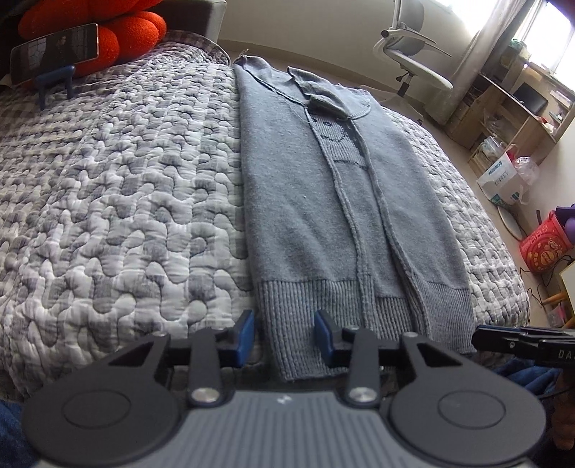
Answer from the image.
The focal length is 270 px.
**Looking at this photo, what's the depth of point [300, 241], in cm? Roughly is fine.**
20 centimeters

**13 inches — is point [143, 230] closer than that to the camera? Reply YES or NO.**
YES

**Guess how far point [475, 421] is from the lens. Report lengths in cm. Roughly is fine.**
4 centimeters

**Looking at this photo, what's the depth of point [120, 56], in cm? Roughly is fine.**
35 centimeters

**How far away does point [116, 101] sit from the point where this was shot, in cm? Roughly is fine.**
27 centimeters

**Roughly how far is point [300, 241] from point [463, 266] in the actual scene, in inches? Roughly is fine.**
7 inches

